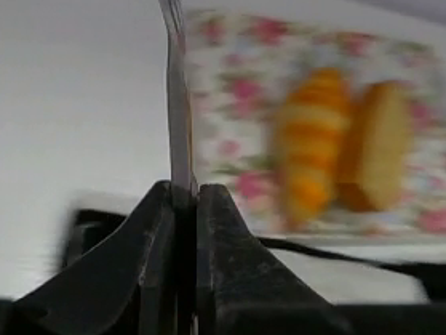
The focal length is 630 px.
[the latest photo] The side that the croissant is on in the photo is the right.
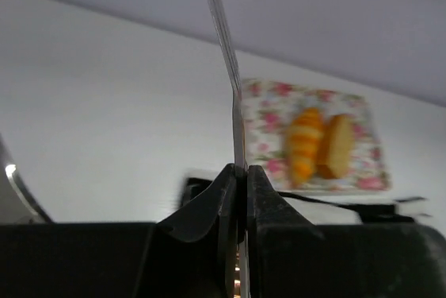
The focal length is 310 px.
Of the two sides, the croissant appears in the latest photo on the right.
